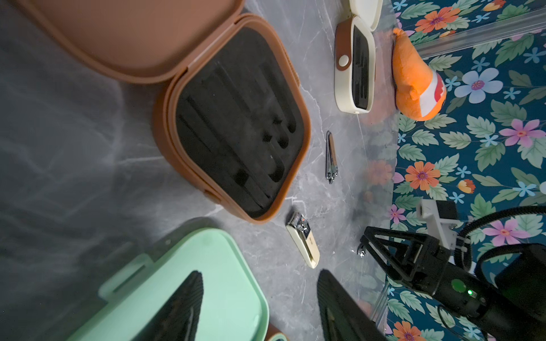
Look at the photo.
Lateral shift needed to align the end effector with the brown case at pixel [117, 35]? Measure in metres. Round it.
About 0.06 m left.
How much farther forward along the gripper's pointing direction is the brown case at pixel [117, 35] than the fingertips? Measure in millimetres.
About 25 mm.
